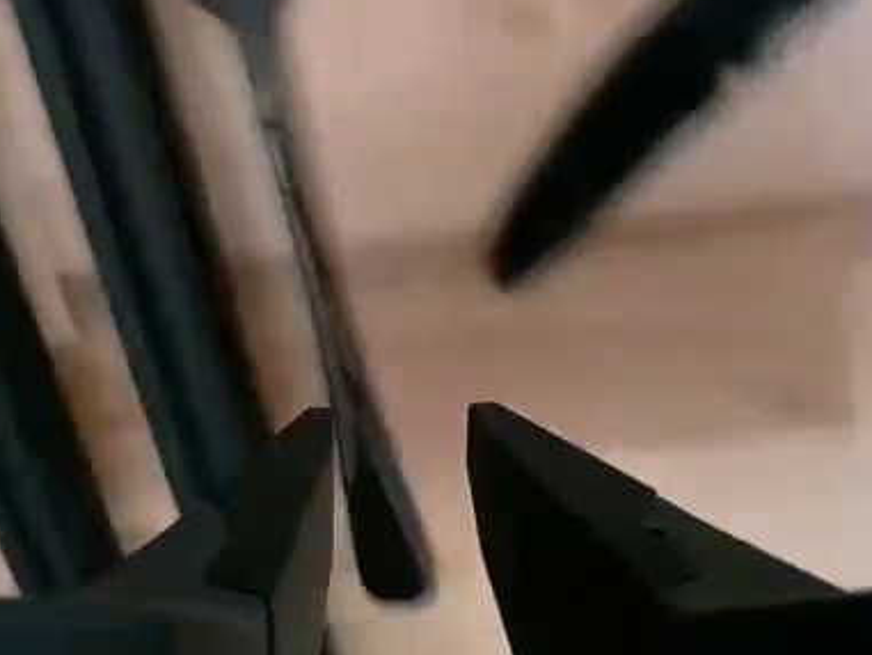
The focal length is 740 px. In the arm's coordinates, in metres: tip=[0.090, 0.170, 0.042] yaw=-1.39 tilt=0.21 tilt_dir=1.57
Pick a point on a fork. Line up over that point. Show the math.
Fork: at (284, 166)
Going straight down, the gripper lands at: (437, 320)
Gap right in the image ≈ -0.034 m
Gap up in the image ≈ 0.033 m
Image right, in the arm's axes = (cos(yaw), sin(yaw)) = (cos(-1.39), sin(-1.39)) = (0.180, -0.984)
Image up, in the arm's axes = (-sin(yaw), cos(yaw)) = (0.984, 0.180)
Move = gap right × image right + gap up × image up = -0.034 × (0.180, -0.984) + 0.033 × (0.984, 0.180) = (0.026, 0.039) m
Target = tip + move = (0.090, 0.170) + (0.026, 0.039) = (0.116, 0.209) m
Distance to move = √(0.026² + 0.039²) = 0.047 m
Lined up to begin with (within 0.02 m)? 0.047 ≥ 0.02, so no
